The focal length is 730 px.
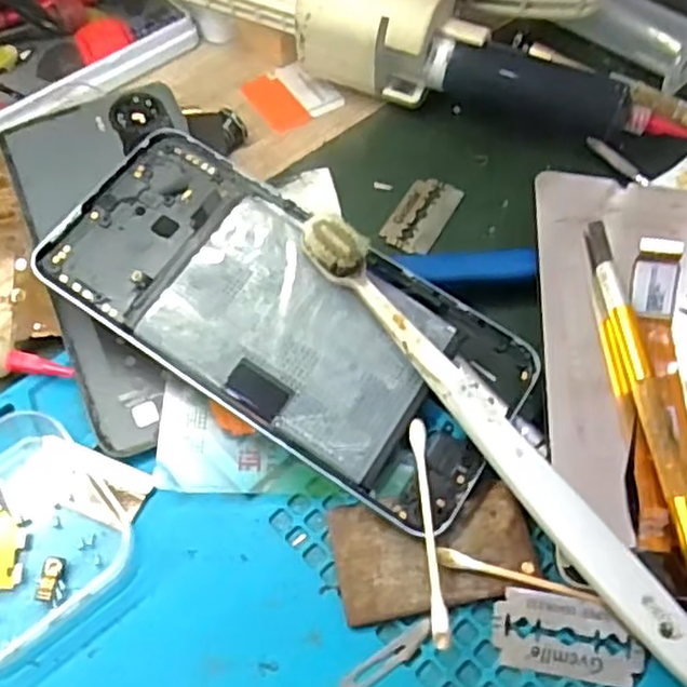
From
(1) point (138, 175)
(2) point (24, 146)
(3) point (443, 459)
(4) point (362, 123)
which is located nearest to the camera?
(3) point (443, 459)

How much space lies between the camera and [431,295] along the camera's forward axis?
260mm

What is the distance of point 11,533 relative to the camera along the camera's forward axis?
8.98 inches

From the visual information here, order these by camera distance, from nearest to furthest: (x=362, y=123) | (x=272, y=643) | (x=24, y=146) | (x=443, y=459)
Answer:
(x=272, y=643) < (x=443, y=459) < (x=24, y=146) < (x=362, y=123)

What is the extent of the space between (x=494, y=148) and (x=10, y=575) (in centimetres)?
25.5

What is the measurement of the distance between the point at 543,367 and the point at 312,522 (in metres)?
0.093

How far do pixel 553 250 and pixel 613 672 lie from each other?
0.144 metres

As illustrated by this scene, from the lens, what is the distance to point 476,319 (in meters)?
0.256

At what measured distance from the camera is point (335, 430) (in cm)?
24.0

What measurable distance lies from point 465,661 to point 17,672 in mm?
129

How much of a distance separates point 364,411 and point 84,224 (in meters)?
0.121

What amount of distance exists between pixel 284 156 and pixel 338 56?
49mm

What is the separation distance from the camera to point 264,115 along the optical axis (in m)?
0.348

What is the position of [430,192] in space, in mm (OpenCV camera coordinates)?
(37, -65, 315)

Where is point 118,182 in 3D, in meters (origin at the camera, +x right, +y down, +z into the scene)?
(-0.083, -0.059, 0.269)

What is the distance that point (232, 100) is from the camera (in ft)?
1.161

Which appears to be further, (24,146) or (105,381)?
(24,146)

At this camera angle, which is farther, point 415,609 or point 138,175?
point 138,175

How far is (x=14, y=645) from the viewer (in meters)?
0.214

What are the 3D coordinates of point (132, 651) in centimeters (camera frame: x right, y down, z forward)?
(-6.2, 9.1, 21.5)

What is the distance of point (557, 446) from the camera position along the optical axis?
0.774ft

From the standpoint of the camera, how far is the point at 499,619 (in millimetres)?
216

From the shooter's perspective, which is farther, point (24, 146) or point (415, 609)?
point (24, 146)
